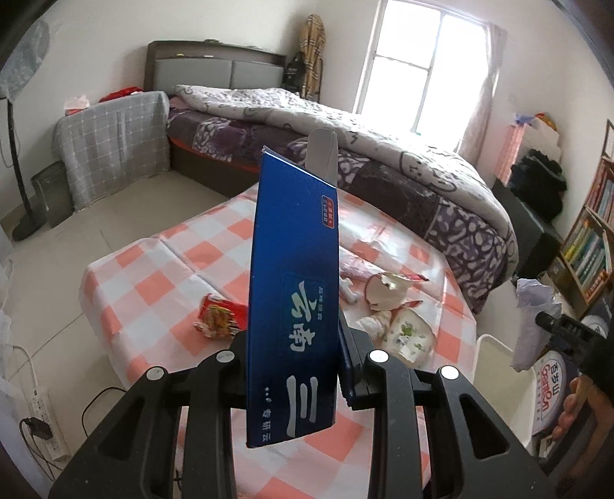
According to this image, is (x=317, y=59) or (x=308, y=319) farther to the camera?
(x=317, y=59)

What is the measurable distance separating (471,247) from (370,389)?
0.668m

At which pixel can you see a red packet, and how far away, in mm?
[219, 315], 273 mm

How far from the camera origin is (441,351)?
32.6 cm

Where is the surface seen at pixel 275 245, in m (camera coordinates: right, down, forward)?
(-0.009, -0.003, 0.082)

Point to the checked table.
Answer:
(154, 276)

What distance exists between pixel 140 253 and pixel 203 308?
0.209 meters

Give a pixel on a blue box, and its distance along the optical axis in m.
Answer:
(294, 292), 0.083 m

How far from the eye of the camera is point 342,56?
2.036 metres

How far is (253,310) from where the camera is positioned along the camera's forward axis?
0.072 metres

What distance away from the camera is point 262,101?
144.1 centimetres

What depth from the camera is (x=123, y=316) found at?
274 mm

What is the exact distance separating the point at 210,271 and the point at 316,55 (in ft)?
9.427

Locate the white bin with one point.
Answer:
(499, 349)

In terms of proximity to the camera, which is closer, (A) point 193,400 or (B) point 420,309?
(A) point 193,400

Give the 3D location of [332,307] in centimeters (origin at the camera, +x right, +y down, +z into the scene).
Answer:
(1.2, 2.2, 9.4)

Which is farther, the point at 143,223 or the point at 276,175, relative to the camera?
the point at 143,223

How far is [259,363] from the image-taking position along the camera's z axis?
0.069m

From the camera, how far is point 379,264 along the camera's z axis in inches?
18.41

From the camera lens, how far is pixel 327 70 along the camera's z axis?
7.255 ft

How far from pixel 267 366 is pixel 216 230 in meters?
0.432
